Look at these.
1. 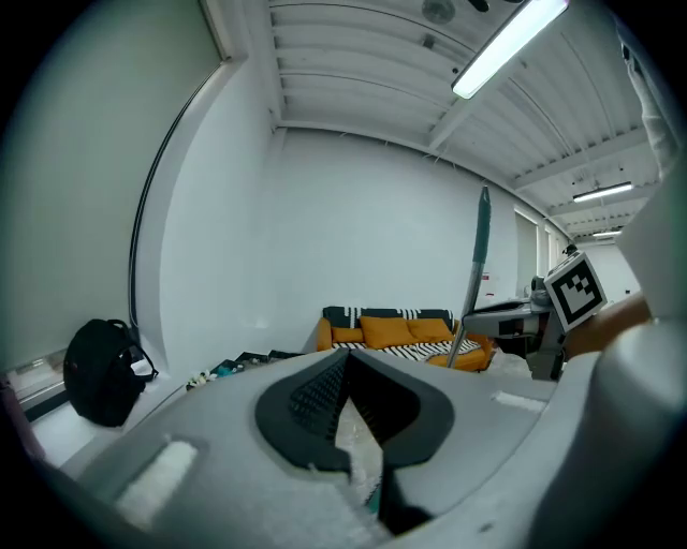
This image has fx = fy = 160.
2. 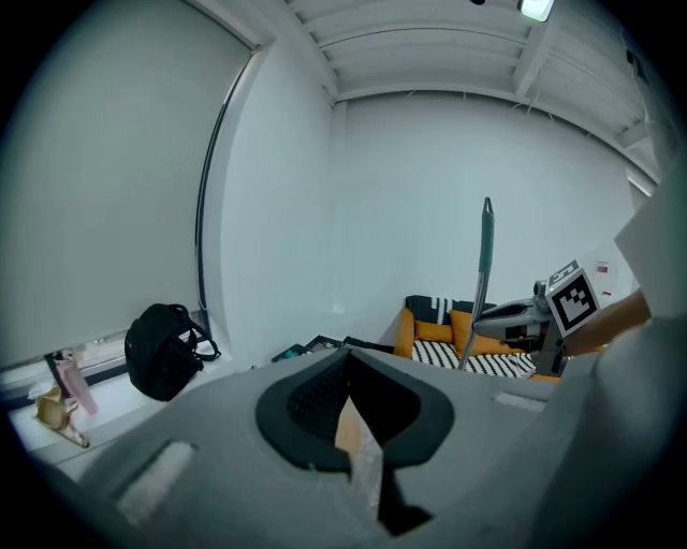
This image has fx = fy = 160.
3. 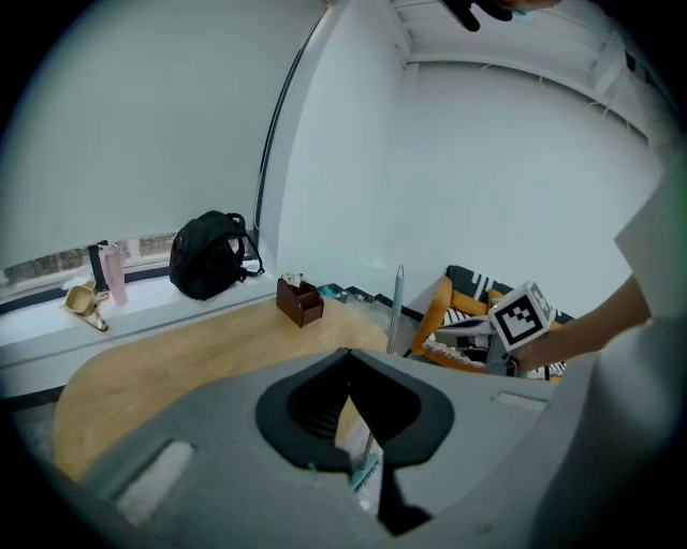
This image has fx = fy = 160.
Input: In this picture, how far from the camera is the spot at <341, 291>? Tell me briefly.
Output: 1.20 m or so.
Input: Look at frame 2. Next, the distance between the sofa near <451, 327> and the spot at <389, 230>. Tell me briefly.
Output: Close to 0.95 m.
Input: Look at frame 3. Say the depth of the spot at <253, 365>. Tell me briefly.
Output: The depth is 0.34 m.
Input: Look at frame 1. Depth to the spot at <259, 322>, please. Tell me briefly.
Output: 1.57 m.
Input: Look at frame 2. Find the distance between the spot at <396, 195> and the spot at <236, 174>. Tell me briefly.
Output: Just about 1.21 m.
